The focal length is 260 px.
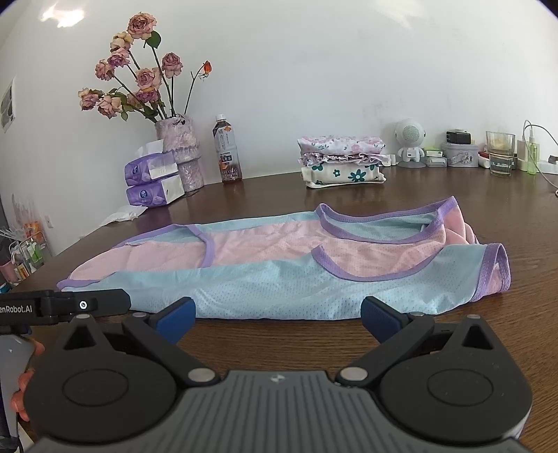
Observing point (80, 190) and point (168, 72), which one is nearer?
point (168, 72)

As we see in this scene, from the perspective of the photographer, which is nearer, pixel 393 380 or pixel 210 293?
pixel 393 380

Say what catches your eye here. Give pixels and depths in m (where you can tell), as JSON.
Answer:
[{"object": "garment", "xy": [279, 275], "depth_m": 0.239}, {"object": "drink bottle", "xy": [226, 150], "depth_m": 0.726}, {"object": "desk", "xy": [503, 217]}]

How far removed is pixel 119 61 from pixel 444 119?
0.93 meters

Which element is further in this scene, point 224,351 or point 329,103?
point 329,103

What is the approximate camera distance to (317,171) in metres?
0.52

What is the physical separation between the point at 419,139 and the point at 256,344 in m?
0.66

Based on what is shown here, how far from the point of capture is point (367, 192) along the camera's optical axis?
1.520 feet

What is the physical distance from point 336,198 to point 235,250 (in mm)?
227

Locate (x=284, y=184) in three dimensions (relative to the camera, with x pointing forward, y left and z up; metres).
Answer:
(0.632, -0.013, 0.127)

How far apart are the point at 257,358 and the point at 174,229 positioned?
1.068ft

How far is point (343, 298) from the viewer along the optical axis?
0.601 feet

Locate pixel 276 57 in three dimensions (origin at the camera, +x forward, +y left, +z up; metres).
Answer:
(0.638, 0.008, 0.525)

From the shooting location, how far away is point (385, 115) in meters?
0.65

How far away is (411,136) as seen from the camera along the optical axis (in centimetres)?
59.0

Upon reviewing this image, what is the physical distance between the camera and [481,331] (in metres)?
0.06

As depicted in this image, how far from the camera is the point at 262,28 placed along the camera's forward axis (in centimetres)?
60.1

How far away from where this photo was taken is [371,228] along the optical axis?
0.30 m
